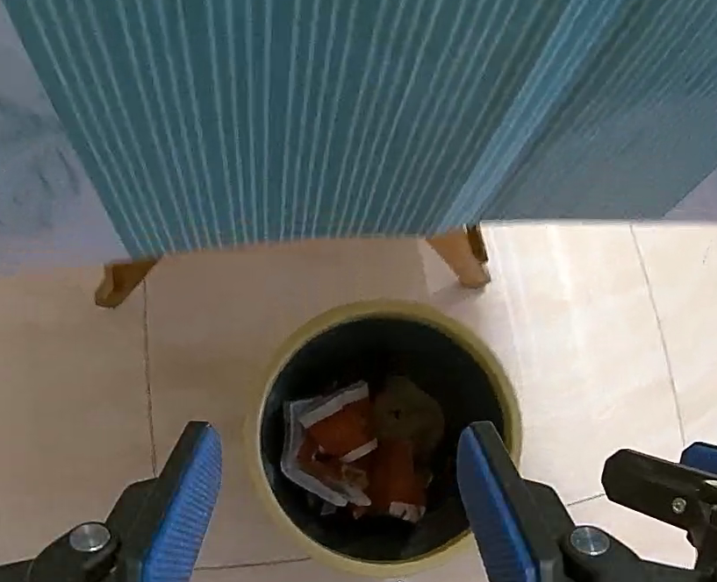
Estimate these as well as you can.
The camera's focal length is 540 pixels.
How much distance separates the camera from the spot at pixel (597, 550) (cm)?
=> 7.4 centimeters.
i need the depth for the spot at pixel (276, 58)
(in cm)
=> 10.3 centimeters.
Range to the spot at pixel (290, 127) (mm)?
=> 126 millimeters.
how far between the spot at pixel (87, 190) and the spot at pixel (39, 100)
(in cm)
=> 4.0 centimeters.
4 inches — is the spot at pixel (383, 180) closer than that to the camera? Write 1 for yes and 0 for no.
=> 0
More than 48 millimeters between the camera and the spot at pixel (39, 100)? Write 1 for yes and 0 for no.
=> 1
